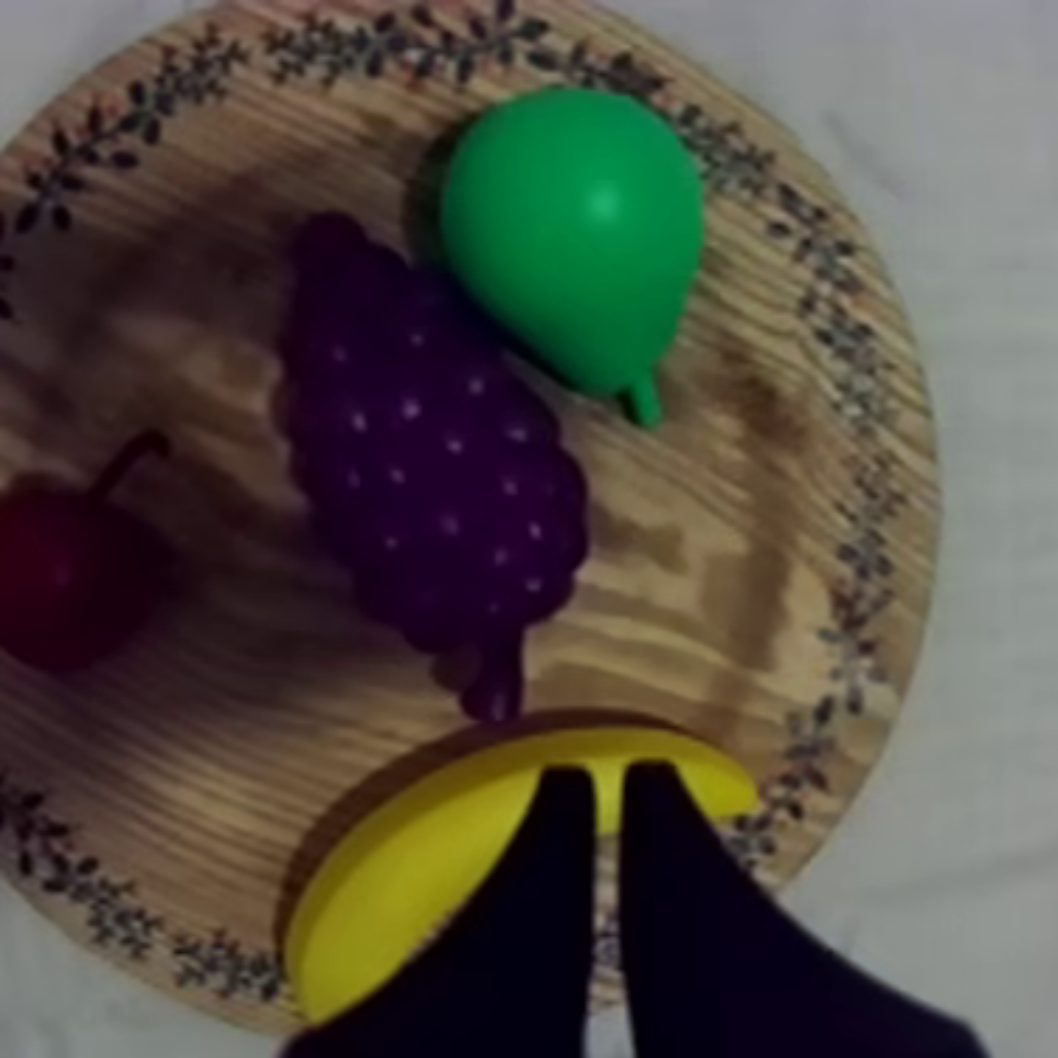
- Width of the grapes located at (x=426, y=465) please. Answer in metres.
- Around 0.065 metres.
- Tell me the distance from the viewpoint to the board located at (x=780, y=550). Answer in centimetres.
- Around 33.1 centimetres.
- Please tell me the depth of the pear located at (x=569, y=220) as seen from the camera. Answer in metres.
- Around 0.246 metres.
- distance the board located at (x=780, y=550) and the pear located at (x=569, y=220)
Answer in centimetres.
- Around 13.1 centimetres.
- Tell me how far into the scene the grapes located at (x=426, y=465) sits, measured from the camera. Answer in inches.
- Around 10.2 inches.
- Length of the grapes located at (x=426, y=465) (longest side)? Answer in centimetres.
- Around 11.1 centimetres.
